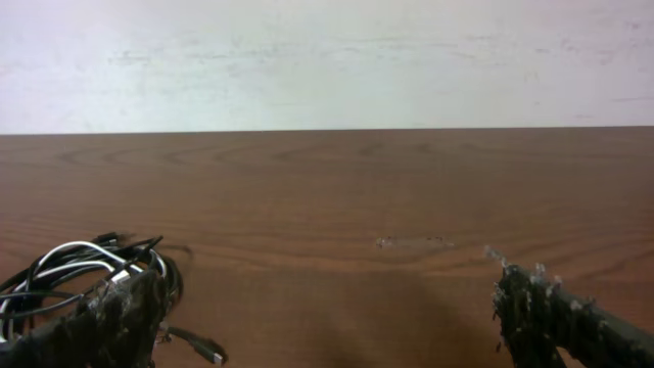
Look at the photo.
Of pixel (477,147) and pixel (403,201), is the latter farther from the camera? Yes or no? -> no
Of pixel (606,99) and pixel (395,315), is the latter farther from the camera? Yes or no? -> no
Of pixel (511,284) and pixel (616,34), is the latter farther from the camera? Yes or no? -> yes
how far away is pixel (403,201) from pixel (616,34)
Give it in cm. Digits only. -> 43.0
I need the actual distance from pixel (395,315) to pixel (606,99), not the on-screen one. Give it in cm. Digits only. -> 54.8
